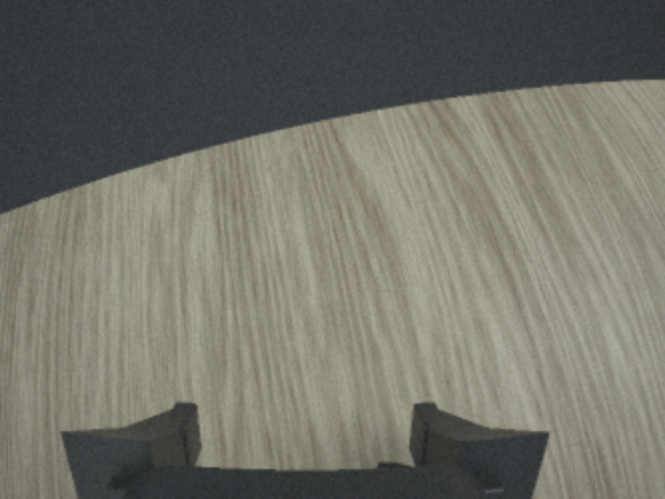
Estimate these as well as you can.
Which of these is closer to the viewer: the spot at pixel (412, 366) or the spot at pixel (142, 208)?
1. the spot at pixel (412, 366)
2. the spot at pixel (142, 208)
1
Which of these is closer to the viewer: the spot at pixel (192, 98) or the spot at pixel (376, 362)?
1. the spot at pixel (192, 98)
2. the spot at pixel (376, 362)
2
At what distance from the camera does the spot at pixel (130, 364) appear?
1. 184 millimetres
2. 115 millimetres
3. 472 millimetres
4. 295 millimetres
1
